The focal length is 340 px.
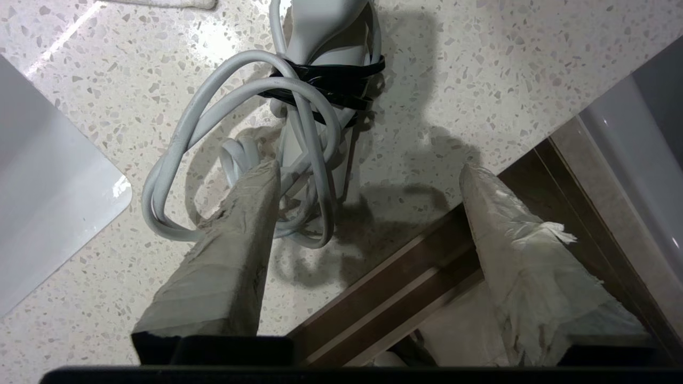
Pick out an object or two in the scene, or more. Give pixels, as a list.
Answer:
- black tie [328, 86]

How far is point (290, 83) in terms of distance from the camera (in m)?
0.146

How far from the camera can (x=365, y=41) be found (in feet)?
0.542

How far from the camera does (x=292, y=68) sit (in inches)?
5.95
